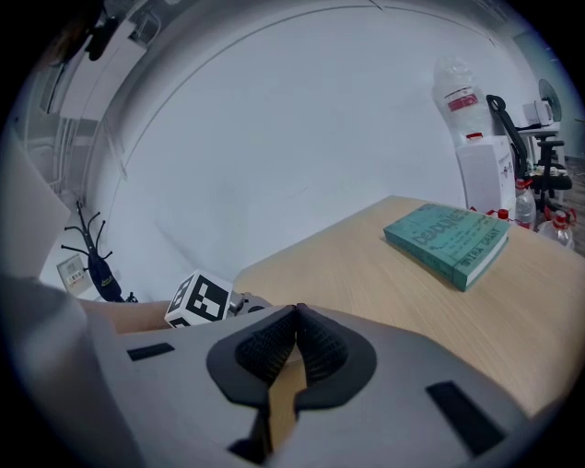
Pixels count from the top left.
Q: I want to know how far the surface at (x=234, y=206) is from the camera.
A. 82cm
B. 26cm
C. 46cm
A: A.
Q: Between the surface at (x=266, y=133) and the surface at (x=234, y=206), what's the distance?
A. 47cm
B. 80cm
C. 138cm
A: A.
Q: From where this photo was taken, how far away is the surface at (x=358, y=286)?
A. 57cm
B. 29cm
A: B.
Q: which is deeper the surface at (x=312, y=227) or the surface at (x=418, y=242)
A. the surface at (x=418, y=242)
B. the surface at (x=312, y=227)
A: B.
Q: Say whether the surface at (x=223, y=233) is located less than 130cm from the camera that shot this.
A. Yes
B. No
A: A.
Q: Camera-to-surface at (x=286, y=241) range?
A. 274cm
B. 48cm
C. 85cm
D. 153cm
A: C.
Q: Estimate the real-world distance between the surface at (x=286, y=241) and the surface at (x=223, y=233).
A. 92cm
B. 43cm
A: B.
Q: What's the camera's distance to the surface at (x=266, y=133)?
A. 67cm
B. 34cm
A: A.
